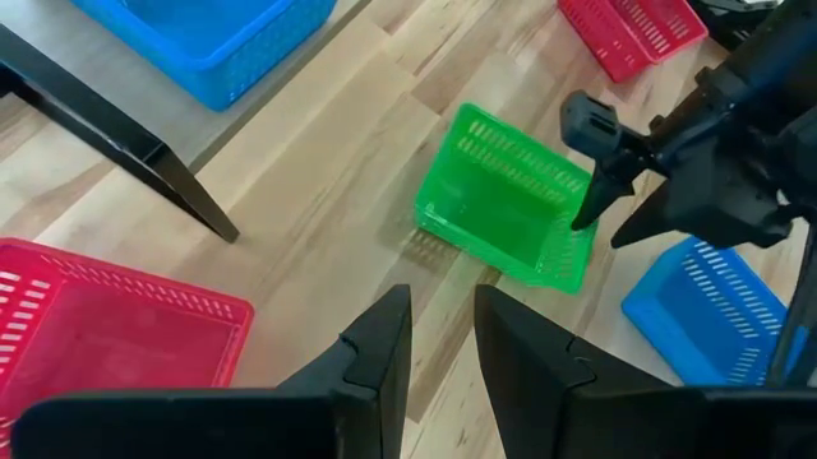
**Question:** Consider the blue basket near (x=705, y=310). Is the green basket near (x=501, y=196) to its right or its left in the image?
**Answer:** left

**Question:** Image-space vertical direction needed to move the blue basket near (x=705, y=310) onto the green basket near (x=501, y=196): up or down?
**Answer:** up

